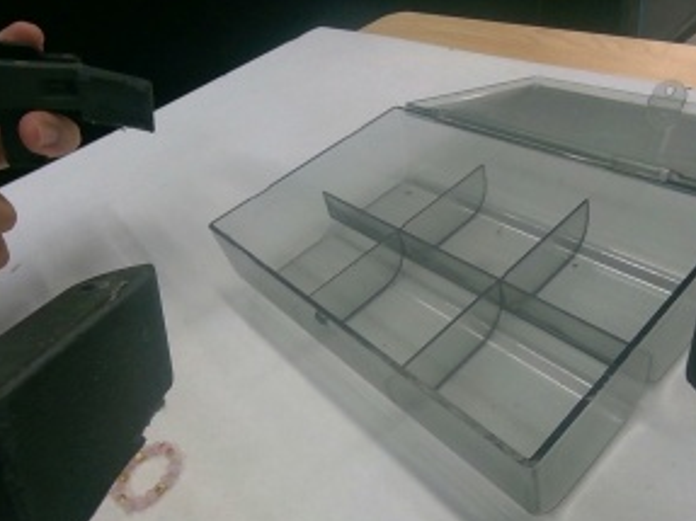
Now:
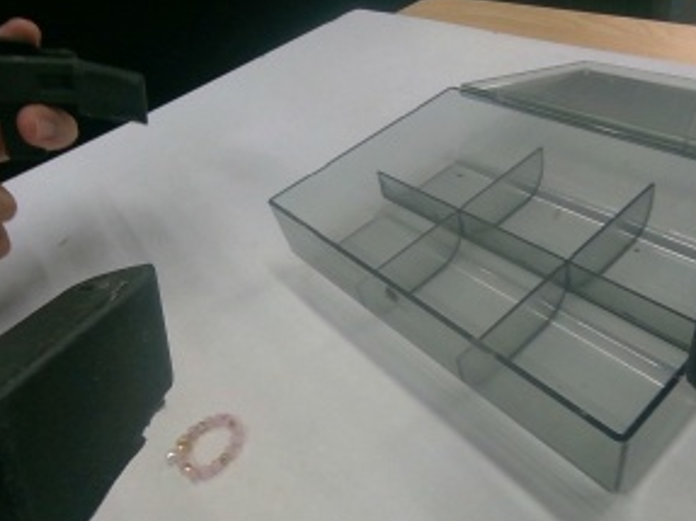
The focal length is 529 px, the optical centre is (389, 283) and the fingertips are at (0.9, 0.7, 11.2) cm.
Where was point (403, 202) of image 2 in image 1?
[349, 222]
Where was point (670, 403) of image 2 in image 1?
[590, 422]
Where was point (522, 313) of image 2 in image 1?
[457, 334]
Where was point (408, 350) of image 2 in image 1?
[348, 373]
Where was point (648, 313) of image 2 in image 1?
[580, 332]
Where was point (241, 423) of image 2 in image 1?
[179, 451]
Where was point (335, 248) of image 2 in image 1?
[271, 273]
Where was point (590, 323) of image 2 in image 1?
[525, 342]
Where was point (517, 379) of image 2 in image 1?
[437, 406]
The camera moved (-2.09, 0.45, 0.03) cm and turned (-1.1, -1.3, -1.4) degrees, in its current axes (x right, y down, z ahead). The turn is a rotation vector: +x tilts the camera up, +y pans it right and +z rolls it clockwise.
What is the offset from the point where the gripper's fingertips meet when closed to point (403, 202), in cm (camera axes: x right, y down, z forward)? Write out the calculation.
In image 1: (349, 222)
Lens distortion: small
Without the rotation = (349, 222) rotated by (1.1, 1.3, 1.4) degrees = (363, 211)
Parallax in x = 363 - 403 = -40 px
Pixels from centre = 363 - 389 = -26 px
Depth = (focal length × move right - pixels from centre × move ahead) / parallax = (529 × (-2.09) - (-26) × 0.03) / (-40) = (-1105.61 - (-0.78)) / (-40) = -1104.83 / (-40) = 27.6 cm
Right of the camera = (x - centre x) × depth / focal length = (403 - 389) × 27.6 / 529 = 0.7 cm
Down from the camera = (y - centre y) × depth / focal length = (202 - 283) × 27.6 / 529 = -4.2 cm
Offset = (right, down, depth) - fingertips = (0.7, -4.2, 27.6) - (0.9, 0.7, 11.2) = (-0.2, -4.9, 16.4) cm
If I closed now, would that point be between the fingertips? no
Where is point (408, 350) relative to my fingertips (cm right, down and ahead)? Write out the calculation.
In image 1: (348, 373)
Lens distortion: small
Without the rotation = (348, 373) rotated by (1.1, 1.3, 1.4) degrees = (358, 362)
Parallax in x = 358 - 408 = -50 px
Pixels from centre = 358 - 389 = -31 px
Depth = (focal length × move right - pixels from centre × move ahead) / parallax = (529 × (-2.09) - (-31) × 0.03) / (-50) = (-1105.61 - (-0.93)) / (-50) = -1104.68 / (-50) = 22.1 cm
Right of the camera = (x - centre x) × depth / focal length = (408 - 389) × 22.1 / 529 = 0.8 cm
Down from the camera = (y - centre y) × depth / focal length = (350 - 283) × 22.1 / 529 = 2.8 cm
Offset = (right, down, depth) - fingertips = (0.8, 2.8, 22.1) - (0.9, 0.7, 11.2) = (-0.1, 2.1, 10.9) cm
If I closed now, would that point be between the fingertips? no
